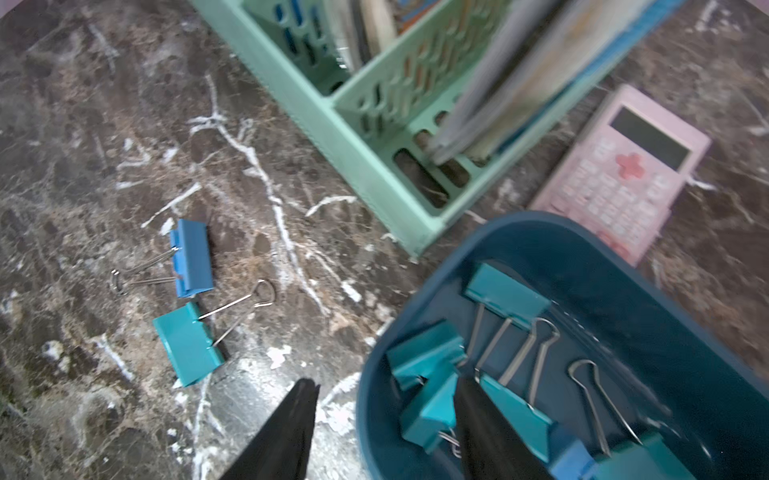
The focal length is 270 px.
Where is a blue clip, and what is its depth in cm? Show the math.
Position in the image: (415, 357)
Edge pixels: (392, 372), (459, 336)
Apparent size = sqrt((459 - 392)^2 + (372 - 336)^2) = 76 px
Real size: about 5.0 cm
Distance from the camera = focal length * real size / apparent size = 270 * 5.0 / 76 = 17.8 cm
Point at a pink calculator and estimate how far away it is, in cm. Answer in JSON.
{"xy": [637, 152], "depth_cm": 20.6}
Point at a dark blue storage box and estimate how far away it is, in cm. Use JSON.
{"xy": [679, 385], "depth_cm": 16.9}
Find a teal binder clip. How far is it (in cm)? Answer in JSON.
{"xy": [196, 357], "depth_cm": 19.1}
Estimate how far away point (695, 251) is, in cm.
20.8
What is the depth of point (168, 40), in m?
0.25
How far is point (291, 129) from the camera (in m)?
0.23
